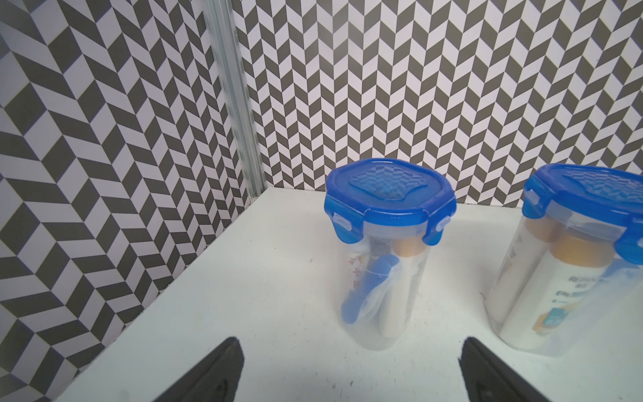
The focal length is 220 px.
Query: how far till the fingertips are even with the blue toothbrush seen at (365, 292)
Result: approx. 6.7 cm
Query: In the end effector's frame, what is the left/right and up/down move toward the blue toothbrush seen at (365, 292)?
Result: 1.8 cm right / 3.9 cm down
